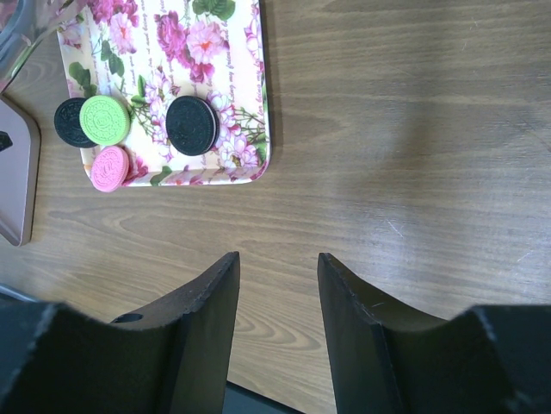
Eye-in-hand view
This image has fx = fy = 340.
Query: Which side of the image, left or right, is farther from the floral tray at pixel <136, 52>?
Result: right
Query: Does a rightward nudge carry the green round cookie at pixel <104, 116> away from the centre or toward the centre of the image?
Result: toward the centre
Query: If this photo were flipped left-to-right, would the green round cookie at pixel <104, 116> appear to the right or left of the black cookie at pixel <192, 121>?
Result: right
